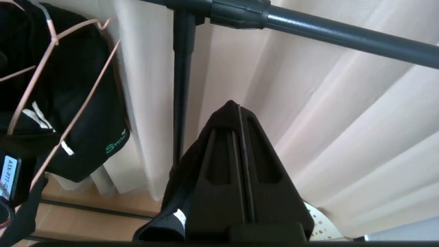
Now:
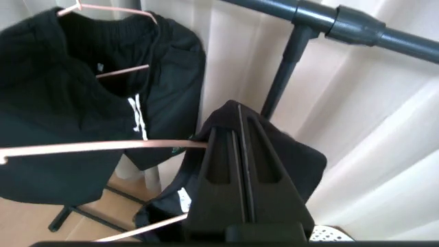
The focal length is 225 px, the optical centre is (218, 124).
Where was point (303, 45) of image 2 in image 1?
[191, 34]
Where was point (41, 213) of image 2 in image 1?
out of view
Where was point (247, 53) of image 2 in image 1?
[165, 38]
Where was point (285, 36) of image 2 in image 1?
hidden
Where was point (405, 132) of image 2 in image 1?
[332, 103]
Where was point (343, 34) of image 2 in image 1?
[226, 17]
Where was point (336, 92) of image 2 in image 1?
[265, 70]
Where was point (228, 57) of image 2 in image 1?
[143, 44]
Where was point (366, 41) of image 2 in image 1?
[253, 23]
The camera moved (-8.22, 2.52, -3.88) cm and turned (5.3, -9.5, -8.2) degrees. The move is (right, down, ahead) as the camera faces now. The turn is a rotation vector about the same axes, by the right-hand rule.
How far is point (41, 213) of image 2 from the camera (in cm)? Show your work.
Same point in image 1: out of view, so can't triangulate
Estimated depth ≈ 117.2 cm
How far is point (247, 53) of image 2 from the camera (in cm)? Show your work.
Same point in image 1: (165, 38)
Lens distortion: small
Corrected for the turn = (165, 38) rotated by (-5.3, 9.5, 8.2) degrees = (215, 59)
Disparity in x = 215 − 247 = -32 px
Pixels from centre = 215 − 218 = -3 px
Depth = (focal length × move right − pixels from centre × move ahead) / disparity = (225 × (-8.22) − (-3) × (-3.88)) / (-32) = (-1849.5 − 11.64) / (-32) = -1861.14 / (-32) = 58.2 cm
